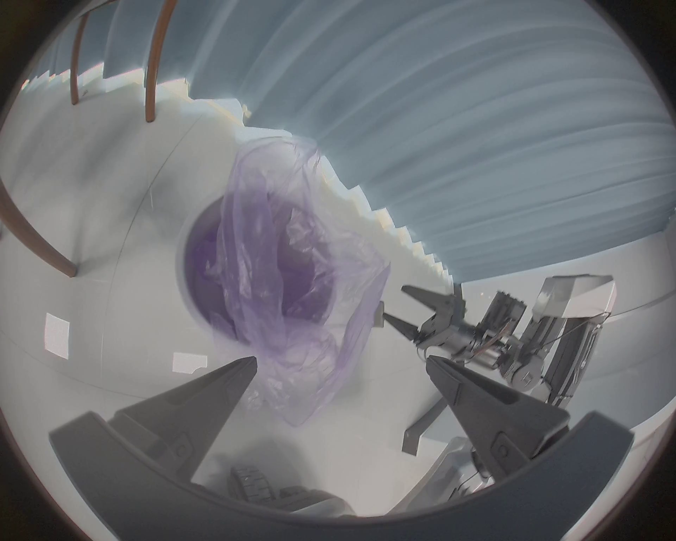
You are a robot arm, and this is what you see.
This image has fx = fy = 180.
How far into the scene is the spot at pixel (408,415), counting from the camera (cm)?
Roughly 81.4 centimeters
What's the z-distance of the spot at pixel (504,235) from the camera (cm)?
Roughly 80.3 centimeters
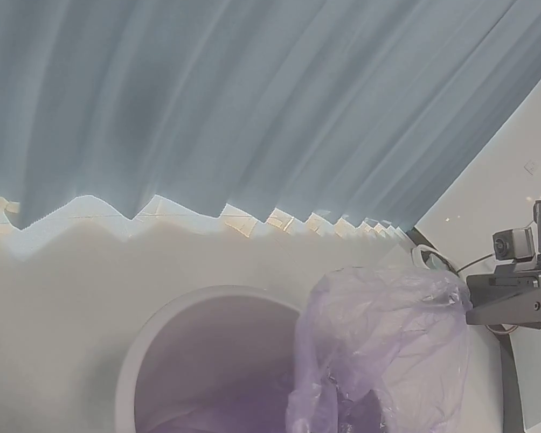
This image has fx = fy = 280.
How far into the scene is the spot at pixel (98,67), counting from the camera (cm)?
Roughly 41.4 centimeters
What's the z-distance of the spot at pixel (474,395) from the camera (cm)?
Roughly 71.5 centimeters
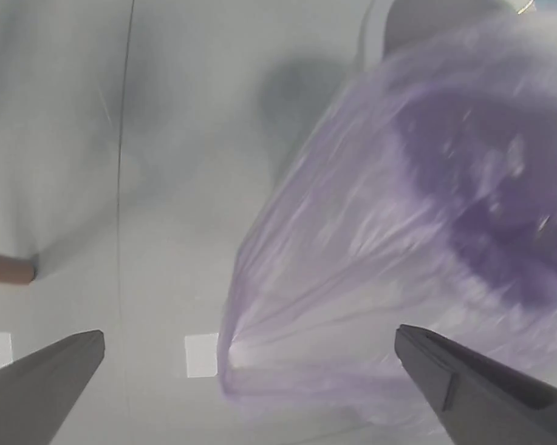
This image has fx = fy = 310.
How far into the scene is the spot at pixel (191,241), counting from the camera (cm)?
Roughly 33.0 centimeters
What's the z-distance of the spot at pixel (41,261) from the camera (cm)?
Roughly 27.8 centimeters
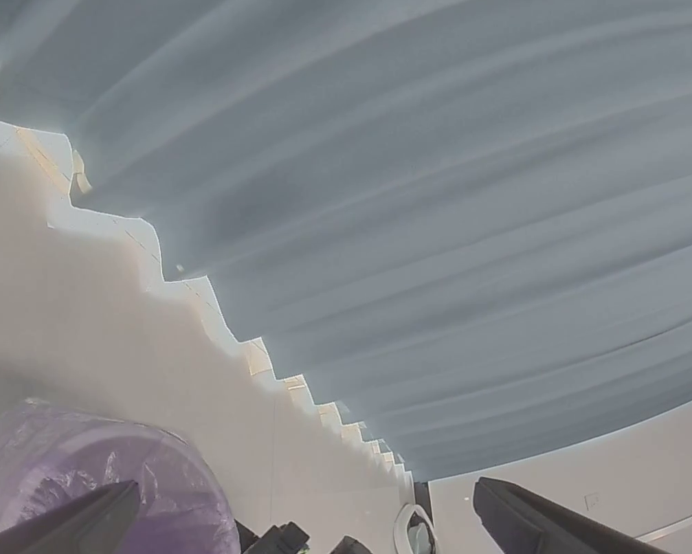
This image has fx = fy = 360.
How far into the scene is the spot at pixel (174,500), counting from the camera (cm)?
Roughly 24.9 centimeters
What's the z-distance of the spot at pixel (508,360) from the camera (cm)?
Roughly 91.9 centimeters
